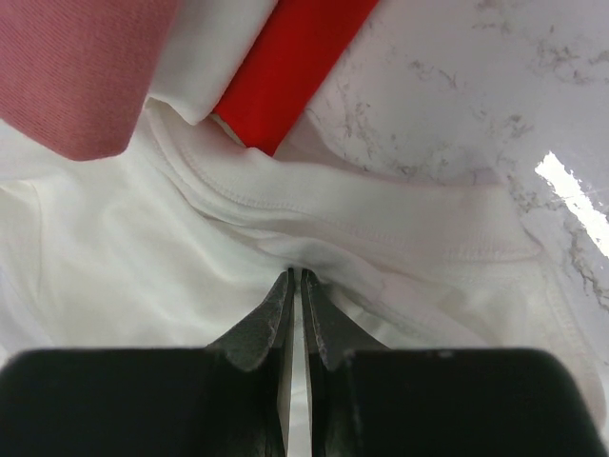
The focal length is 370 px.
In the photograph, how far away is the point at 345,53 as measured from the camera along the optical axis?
123 millimetres

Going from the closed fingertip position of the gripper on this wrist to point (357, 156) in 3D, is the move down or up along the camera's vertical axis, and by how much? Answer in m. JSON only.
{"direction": "up", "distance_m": 0.046}

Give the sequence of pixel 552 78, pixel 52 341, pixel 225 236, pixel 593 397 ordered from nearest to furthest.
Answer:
pixel 593 397 < pixel 552 78 < pixel 225 236 < pixel 52 341

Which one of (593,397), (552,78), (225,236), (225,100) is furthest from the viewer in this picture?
(225,236)

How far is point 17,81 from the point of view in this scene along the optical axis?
73 millimetres

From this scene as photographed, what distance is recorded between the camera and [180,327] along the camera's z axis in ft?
0.59

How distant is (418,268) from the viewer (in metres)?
0.13

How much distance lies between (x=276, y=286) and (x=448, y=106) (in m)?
0.08

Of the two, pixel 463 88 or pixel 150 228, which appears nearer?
pixel 463 88

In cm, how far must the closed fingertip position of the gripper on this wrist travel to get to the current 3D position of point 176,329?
7.4

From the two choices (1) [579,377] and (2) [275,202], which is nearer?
(1) [579,377]

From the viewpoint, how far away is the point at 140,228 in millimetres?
168

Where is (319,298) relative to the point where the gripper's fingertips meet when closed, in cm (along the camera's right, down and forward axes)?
(0.7, 0.1, -3.2)

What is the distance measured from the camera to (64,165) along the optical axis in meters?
0.18

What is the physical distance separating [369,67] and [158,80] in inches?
2.58

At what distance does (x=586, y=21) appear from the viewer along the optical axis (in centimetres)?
9.5

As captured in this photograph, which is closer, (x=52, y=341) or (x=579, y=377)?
(x=579, y=377)

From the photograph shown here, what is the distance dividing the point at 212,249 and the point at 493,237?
105 mm

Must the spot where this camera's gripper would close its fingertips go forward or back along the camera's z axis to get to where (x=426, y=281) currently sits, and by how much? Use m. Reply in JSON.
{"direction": "back", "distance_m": 0.020}

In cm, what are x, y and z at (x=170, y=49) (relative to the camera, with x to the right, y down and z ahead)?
(-3.4, -4.7, 9.5)

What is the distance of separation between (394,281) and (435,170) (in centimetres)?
4.1

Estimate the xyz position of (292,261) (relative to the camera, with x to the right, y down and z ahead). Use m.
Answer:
(-0.004, 0.012, 0.142)

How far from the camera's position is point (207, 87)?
110 millimetres

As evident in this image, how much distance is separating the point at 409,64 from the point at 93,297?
0.19 meters

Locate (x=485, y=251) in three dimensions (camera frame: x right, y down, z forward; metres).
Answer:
(0.058, 0.007, 0.118)

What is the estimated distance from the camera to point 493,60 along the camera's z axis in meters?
0.11
